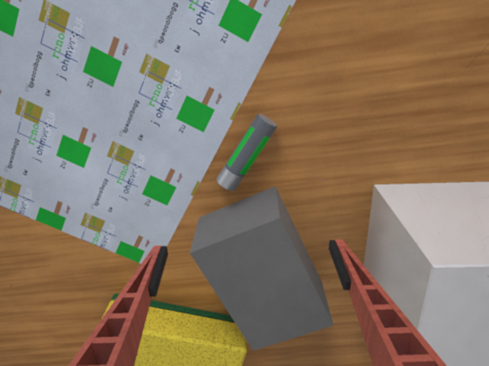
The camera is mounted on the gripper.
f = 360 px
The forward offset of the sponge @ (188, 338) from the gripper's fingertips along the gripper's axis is seven centimetres.
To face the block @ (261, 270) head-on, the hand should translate one centimetre to the right and six centimetres down.
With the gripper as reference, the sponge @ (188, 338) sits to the left.
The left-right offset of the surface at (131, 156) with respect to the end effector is seven centimetres to the left.
